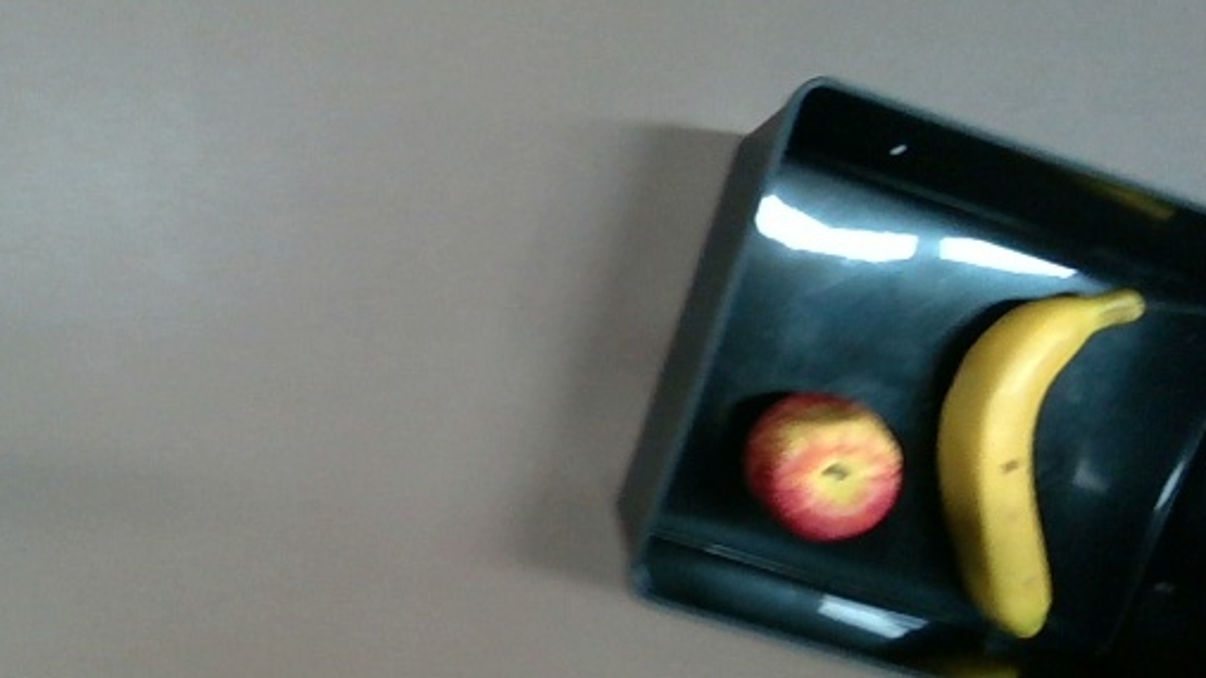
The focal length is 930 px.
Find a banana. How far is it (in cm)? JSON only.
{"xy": [985, 429], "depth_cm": 47.2}
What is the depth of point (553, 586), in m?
0.52
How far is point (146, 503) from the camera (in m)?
0.51
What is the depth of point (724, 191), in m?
0.49
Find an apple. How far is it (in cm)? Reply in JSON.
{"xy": [824, 457], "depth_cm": 44.3}
